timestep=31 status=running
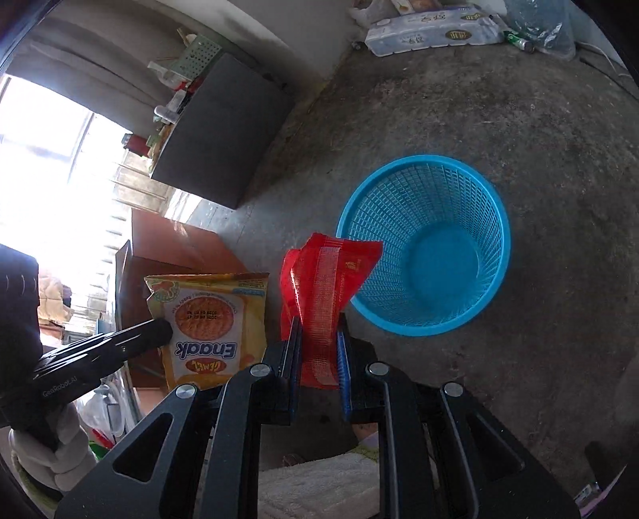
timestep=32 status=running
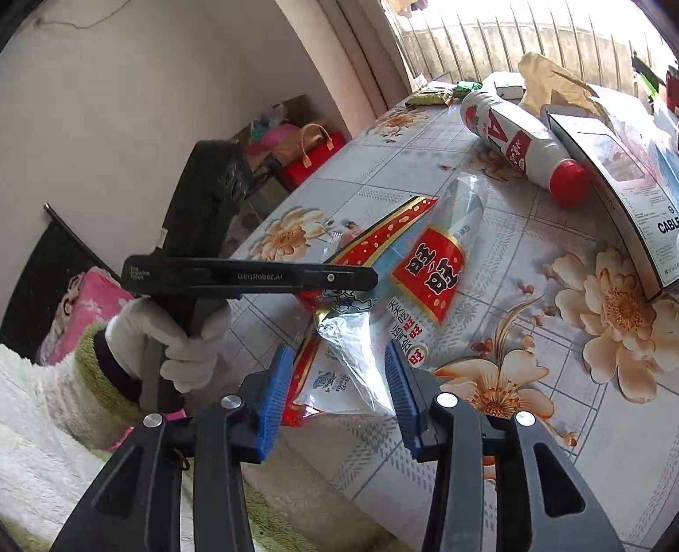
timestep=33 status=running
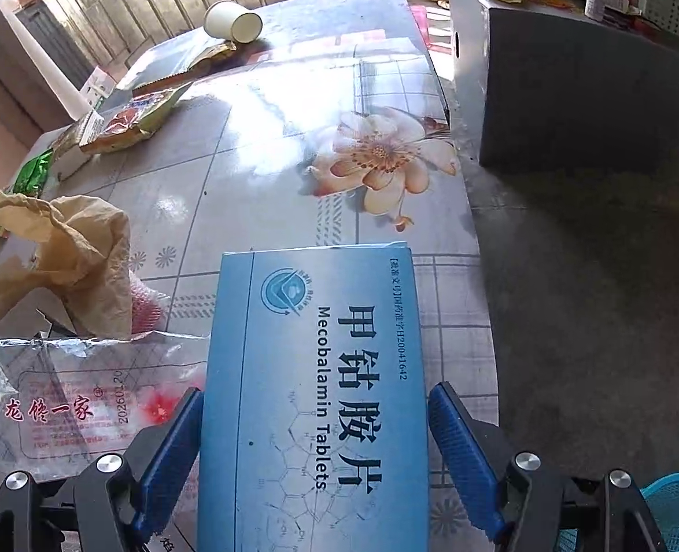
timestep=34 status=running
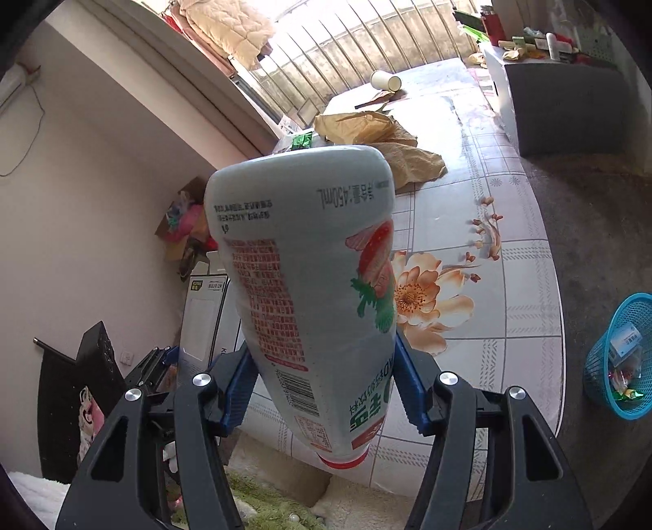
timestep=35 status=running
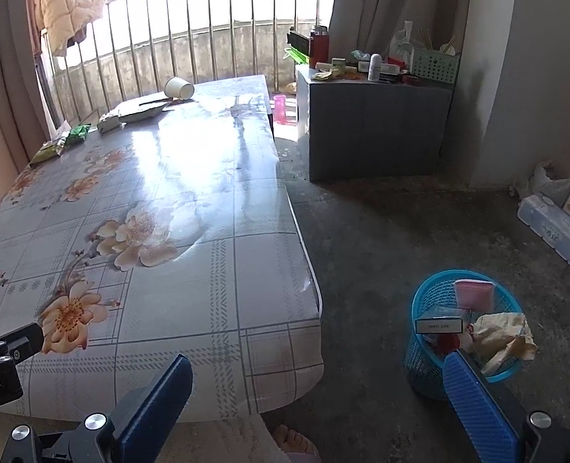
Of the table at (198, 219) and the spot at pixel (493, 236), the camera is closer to the table at (198, 219).
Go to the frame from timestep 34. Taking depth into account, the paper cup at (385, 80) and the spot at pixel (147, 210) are one thousand five hundred thirty-one millimetres apart.
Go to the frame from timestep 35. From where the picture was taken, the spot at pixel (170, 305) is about two hundred twenty-eight millimetres away.
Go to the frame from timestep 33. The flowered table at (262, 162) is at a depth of two hundred eleven millimetres.
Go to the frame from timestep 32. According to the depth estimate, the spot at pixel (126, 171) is one thousand sixteen millimetres from the camera.
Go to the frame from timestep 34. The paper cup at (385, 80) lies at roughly five hundred sixty-nine millimetres from the camera.
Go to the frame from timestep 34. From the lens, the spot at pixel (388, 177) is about seventy millimetres away.
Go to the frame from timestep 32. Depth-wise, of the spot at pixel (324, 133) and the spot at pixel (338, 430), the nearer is the spot at pixel (338, 430).
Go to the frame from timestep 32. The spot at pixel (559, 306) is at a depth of one hundred forty millimetres.
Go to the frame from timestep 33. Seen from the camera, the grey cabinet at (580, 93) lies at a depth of five hundred thirty-five millimetres.
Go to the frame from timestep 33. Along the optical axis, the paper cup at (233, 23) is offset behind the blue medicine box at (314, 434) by three hundred one millimetres.
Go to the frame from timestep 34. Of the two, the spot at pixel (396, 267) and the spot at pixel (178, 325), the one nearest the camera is the spot at pixel (396, 267).
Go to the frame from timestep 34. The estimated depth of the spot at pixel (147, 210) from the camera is one thousand three hundred one millimetres.
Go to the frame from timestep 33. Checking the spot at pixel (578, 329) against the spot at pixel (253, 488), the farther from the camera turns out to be the spot at pixel (578, 329).
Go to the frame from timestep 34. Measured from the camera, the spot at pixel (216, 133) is one thousand one hundred thirty-one millimetres away.
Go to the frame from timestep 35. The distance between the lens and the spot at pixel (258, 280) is two hundred forty-one millimetres.
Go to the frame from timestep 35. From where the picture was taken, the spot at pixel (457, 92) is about one thousand one hundred four millimetres away.
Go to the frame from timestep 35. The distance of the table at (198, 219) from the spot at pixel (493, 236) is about one thousand fifty-five millimetres.
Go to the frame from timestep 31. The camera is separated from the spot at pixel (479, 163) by four hundred thirty-four millimetres.
